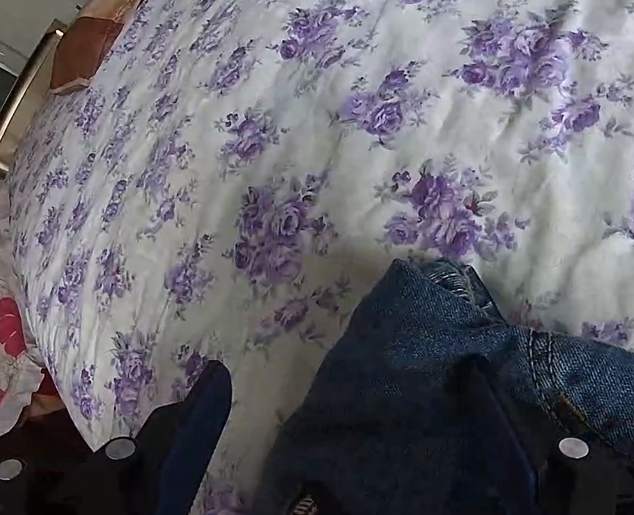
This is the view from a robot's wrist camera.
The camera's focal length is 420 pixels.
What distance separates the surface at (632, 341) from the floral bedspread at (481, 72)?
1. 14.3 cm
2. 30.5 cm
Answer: 1. 14.3 cm
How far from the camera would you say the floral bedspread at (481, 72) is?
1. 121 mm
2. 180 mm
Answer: 2. 180 mm
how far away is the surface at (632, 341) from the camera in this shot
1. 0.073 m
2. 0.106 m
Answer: 2. 0.106 m
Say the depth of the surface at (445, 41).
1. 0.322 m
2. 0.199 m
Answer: 2. 0.199 m
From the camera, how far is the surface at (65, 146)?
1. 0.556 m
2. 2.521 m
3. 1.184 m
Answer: 1. 0.556 m
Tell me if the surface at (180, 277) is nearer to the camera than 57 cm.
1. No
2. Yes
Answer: 2. Yes
